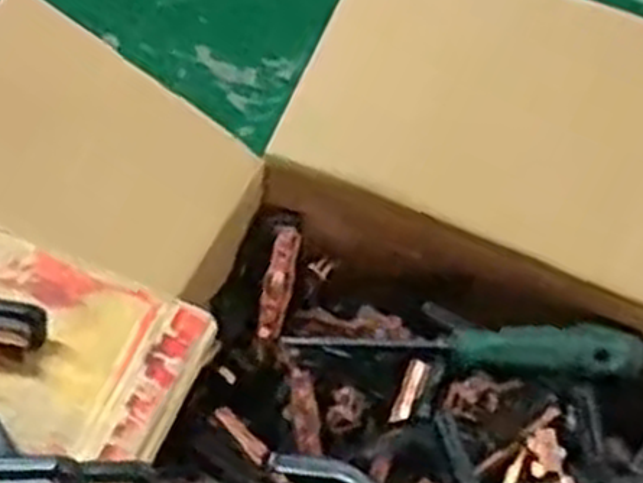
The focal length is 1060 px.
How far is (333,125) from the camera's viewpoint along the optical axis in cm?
60.5

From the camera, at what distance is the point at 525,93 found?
2.089ft

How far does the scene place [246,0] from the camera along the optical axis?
2.072 meters

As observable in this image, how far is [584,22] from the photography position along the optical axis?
0.640 meters

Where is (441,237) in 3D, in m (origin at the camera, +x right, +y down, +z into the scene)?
(0.065, -0.001, 0.627)

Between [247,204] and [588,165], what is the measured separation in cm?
19.2

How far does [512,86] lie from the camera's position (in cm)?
63.6

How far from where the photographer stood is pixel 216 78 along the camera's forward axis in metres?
1.450

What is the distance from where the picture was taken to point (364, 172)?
0.604 m

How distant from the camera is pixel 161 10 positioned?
2.004 metres

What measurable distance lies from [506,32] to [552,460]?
24.3 cm

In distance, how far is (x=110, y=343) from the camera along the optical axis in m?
0.404

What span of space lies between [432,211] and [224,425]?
166mm

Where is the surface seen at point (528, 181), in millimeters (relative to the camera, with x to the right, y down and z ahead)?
(112, -33, 629)

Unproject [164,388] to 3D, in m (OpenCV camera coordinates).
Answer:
(-0.060, 0.056, 0.396)
